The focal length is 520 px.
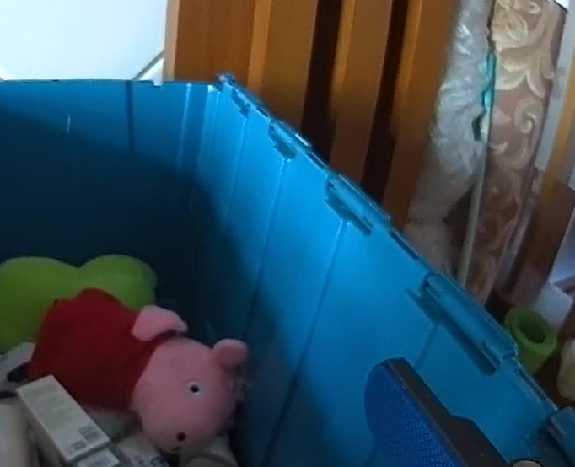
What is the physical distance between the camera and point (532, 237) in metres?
1.236

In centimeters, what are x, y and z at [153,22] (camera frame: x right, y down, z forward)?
(-19.9, -33.4, 75.3)

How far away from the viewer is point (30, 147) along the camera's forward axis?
53.5 centimetres

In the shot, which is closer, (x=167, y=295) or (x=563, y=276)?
(x=167, y=295)

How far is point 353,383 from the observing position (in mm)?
297

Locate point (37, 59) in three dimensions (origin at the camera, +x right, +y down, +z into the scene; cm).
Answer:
(-37.0, -26.8, 69.2)

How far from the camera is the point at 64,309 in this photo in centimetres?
42.8

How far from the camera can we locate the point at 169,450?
1.254 feet

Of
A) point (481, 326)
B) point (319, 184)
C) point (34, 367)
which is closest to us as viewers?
point (481, 326)

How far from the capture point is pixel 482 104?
96.3 cm

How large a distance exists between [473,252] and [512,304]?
259 mm

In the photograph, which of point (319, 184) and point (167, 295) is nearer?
point (319, 184)

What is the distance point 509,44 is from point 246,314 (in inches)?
32.18

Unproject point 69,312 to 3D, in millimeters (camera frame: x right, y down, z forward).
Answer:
(-190, 72, 427)

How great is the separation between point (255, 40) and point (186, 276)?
35.7 centimetres

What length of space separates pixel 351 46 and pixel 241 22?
0.181 m

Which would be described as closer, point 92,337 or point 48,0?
point 92,337

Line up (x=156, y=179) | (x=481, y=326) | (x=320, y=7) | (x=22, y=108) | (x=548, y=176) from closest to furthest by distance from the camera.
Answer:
(x=481, y=326) < (x=22, y=108) < (x=156, y=179) < (x=320, y=7) < (x=548, y=176)

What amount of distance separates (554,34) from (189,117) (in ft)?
2.631

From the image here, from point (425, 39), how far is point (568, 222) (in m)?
0.713

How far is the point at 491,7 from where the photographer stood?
0.923 meters

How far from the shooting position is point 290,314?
1.243 ft

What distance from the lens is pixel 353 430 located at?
0.953ft
